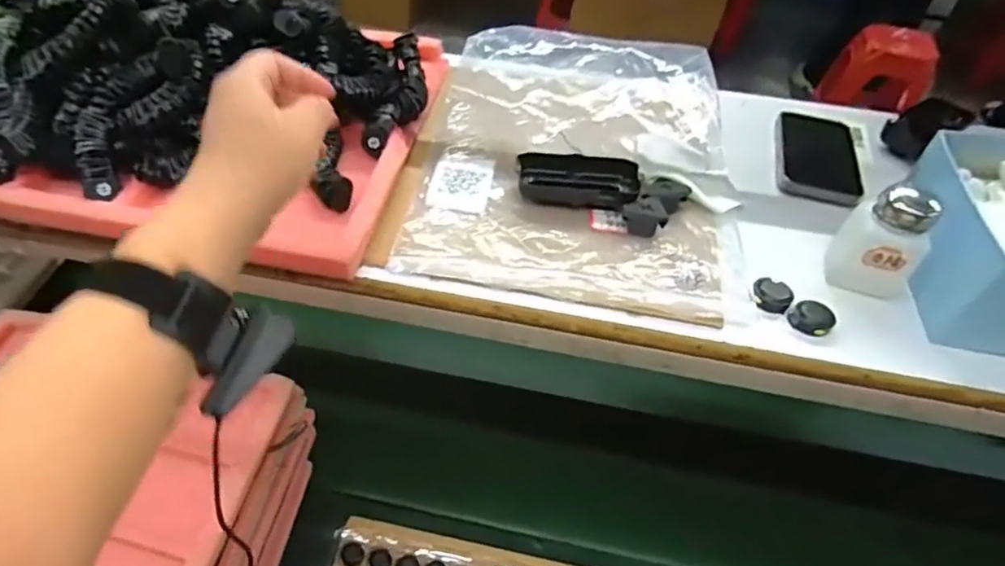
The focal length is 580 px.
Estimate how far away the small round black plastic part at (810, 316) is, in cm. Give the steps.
Opposite edges: (786, 318), (836, 318)
Actual span ≈ 3.9 cm
Span in the image = 836 − 786 = 50 px
Distance from the camera = focal length × actual span / span in the image = 580 × 3.9 / 50 = 45.2 cm
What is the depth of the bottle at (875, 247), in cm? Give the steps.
Opposite edges: (915, 187), (852, 291)
Actual span ≈ 9.6 cm
Span in the image = √((915 − 852)² + (291 − 187)²) = 122 px
Distance from the camera = focal length × actual span / span in the image = 580 × 9.6 / 122 = 45.6 cm
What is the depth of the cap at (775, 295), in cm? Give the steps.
Opposite edges: (752, 295), (794, 295)
Actual span ≈ 3.3 cm
Span in the image = 794 − 752 = 42 px
Distance from the camera = focal length × actual span / span in the image = 580 × 3.3 / 42 = 45.6 cm
